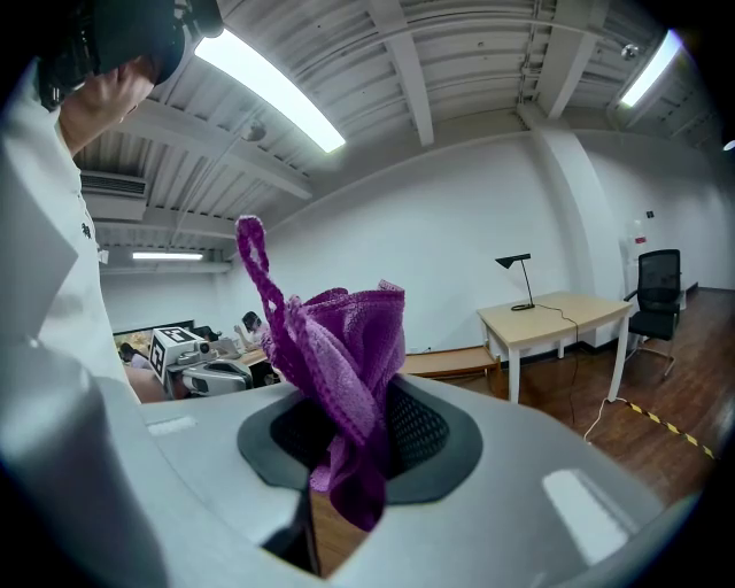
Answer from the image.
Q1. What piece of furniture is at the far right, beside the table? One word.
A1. Chair

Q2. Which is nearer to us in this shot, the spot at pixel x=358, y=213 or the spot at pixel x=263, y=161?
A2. the spot at pixel x=263, y=161

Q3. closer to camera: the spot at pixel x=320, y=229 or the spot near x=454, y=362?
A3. the spot near x=454, y=362

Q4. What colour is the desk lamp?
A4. Black

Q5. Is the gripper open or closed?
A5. Closed on a cloth

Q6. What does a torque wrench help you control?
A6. How tightly a bolt is turned

